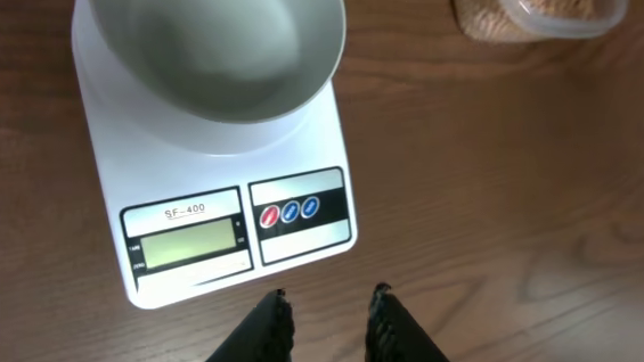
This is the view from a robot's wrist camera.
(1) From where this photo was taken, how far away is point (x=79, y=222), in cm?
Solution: 21.8 cm
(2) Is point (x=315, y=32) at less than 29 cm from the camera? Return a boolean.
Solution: True
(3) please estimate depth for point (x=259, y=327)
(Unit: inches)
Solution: 2.9 in
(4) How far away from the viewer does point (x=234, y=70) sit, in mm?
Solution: 220 mm
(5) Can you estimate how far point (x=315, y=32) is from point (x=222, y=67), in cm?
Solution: 5.8 cm
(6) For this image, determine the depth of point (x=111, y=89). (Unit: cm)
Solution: 19.4 cm
